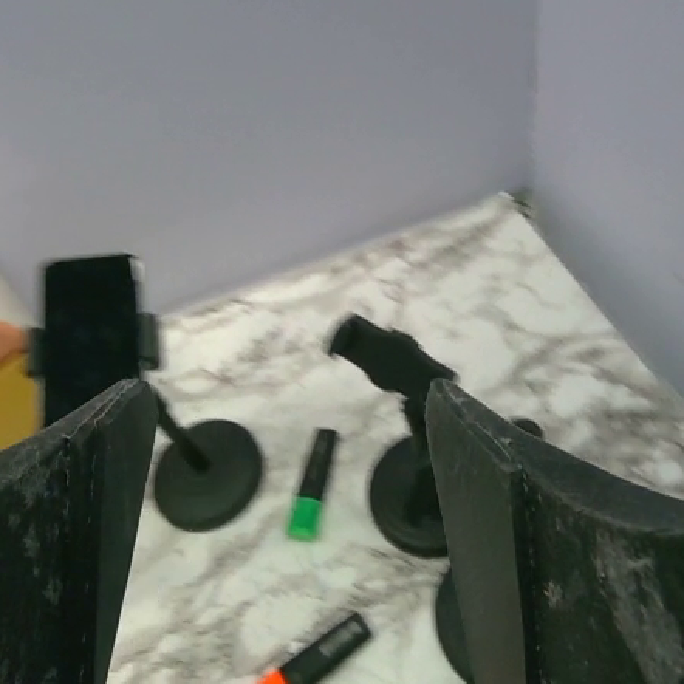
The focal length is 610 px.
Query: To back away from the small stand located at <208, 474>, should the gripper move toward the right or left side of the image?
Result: right
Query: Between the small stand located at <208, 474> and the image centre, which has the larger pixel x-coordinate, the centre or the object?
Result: the centre
